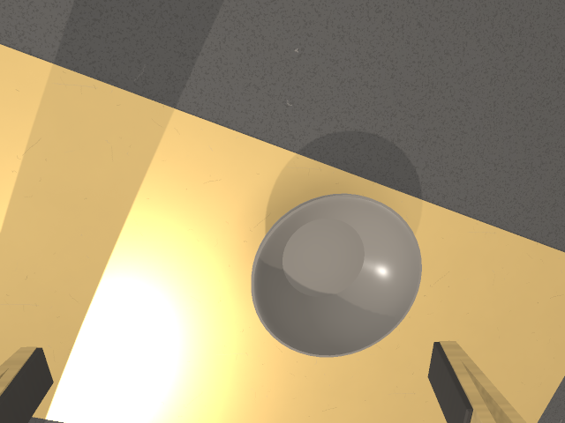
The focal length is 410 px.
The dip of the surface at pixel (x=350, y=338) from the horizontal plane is 69 degrees.
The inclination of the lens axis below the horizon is 72 degrees.
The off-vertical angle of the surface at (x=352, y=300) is 47 degrees.
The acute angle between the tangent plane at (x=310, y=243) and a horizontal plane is 0 degrees.
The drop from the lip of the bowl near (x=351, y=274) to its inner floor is 4cm.
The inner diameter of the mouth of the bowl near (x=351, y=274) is 13cm.
